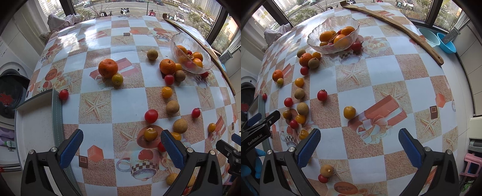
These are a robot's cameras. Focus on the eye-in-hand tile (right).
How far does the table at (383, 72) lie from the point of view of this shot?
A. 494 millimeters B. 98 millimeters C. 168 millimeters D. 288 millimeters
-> C
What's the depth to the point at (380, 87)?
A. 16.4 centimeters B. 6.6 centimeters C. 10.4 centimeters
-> A
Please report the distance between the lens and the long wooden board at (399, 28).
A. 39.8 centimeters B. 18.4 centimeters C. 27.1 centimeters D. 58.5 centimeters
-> B
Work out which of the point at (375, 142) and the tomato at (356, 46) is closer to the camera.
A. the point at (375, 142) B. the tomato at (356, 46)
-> A
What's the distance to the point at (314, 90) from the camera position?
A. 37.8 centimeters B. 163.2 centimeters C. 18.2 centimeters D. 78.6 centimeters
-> C
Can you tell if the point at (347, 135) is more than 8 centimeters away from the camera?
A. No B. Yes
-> B
